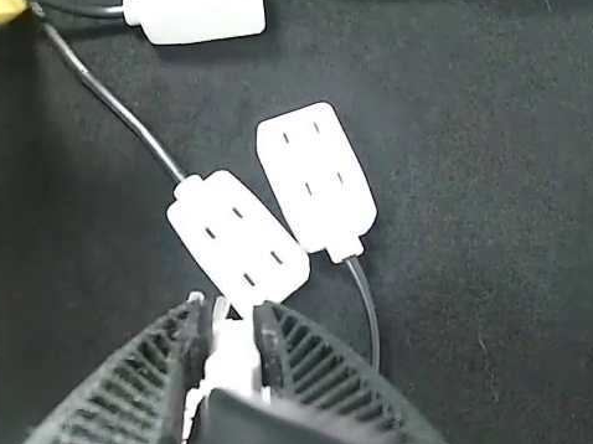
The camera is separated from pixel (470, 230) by 21 centimetres.
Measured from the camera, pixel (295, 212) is 20 centimetres away.
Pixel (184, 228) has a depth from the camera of 19 centimetres.
